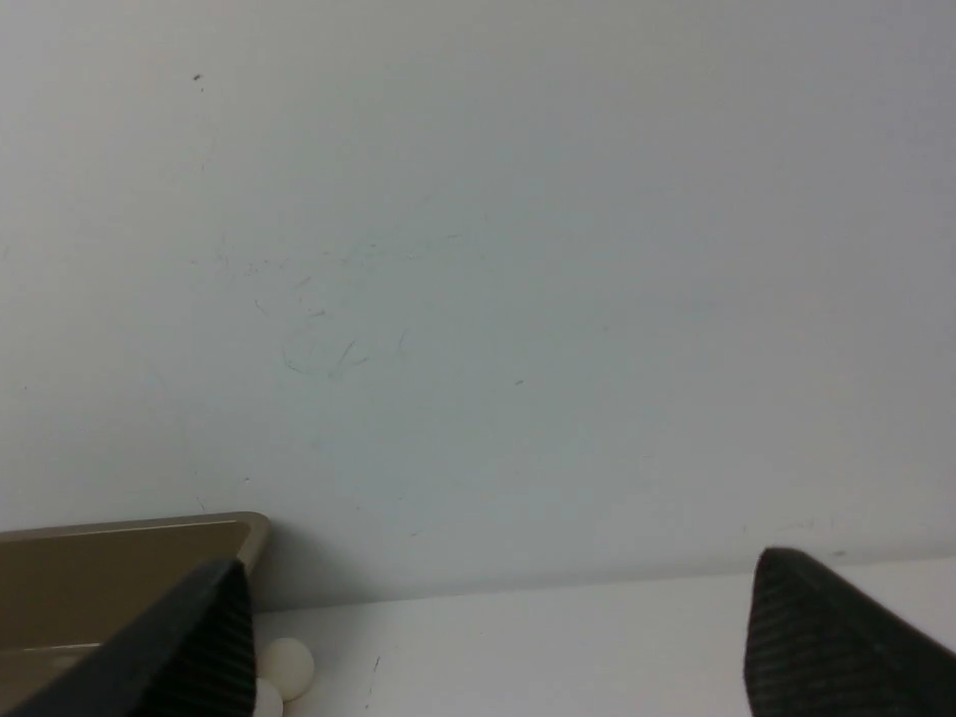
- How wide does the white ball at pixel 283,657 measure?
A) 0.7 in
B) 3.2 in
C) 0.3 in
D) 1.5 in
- D
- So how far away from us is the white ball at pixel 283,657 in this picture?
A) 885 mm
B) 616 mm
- B
